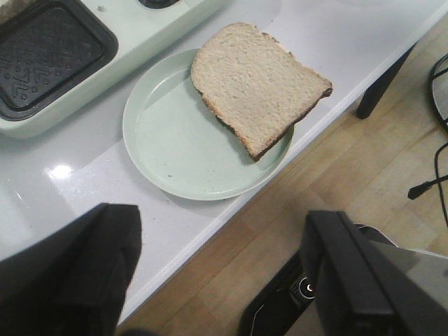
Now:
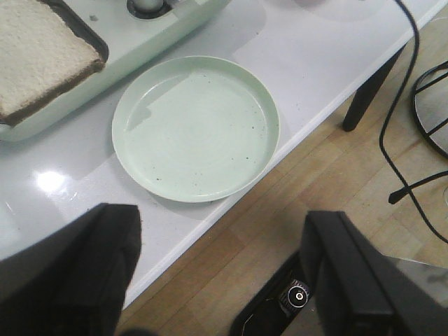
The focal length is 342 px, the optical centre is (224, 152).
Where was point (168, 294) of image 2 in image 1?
[180, 282]
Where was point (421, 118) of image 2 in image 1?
[439, 104]
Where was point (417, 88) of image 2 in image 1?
[435, 73]
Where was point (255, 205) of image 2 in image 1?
[267, 194]
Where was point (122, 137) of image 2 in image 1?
[133, 132]
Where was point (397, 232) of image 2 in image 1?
[411, 223]
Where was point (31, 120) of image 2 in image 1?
[41, 116]
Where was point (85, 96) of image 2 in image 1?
[95, 91]
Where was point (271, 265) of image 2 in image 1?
[283, 255]
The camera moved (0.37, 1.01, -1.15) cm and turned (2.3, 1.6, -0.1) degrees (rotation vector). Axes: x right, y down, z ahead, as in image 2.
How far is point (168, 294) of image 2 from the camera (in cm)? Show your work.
Match in image 1: (180, 282)
Lens distortion: small
Corrected for the turn = (180, 282) rotated by (-2.3, -1.6, 0.1) degrees = (169, 298)
Shift in y = 298 − 294 = 4 px, too small to triangulate
Estimated depth ≈ 103.8 cm
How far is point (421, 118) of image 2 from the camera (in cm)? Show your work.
Match in image 1: (439, 104)
Lens distortion: small
Corrected for the turn = (439, 104) rotated by (-2.3, -1.6, 0.1) degrees = (425, 119)
Shift in x = 425 − 421 = 4 px, too small to triangulate
Estimated depth ≈ 131.2 cm
